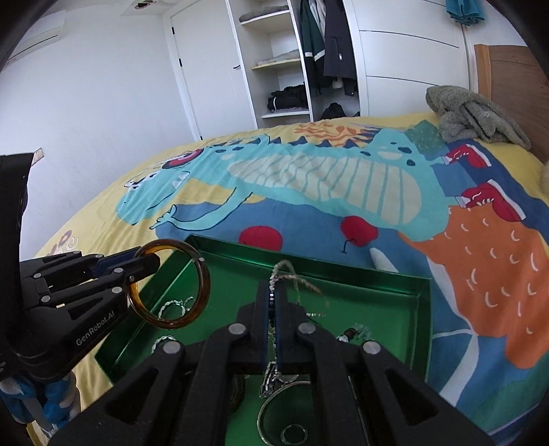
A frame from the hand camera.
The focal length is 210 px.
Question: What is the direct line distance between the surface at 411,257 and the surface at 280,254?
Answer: 148 millimetres.

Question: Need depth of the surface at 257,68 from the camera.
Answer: 1129 millimetres.

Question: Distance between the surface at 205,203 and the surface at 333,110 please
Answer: 1288 millimetres.

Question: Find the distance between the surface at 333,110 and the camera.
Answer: 1254 millimetres.

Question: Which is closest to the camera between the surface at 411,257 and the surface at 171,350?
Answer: The surface at 171,350.

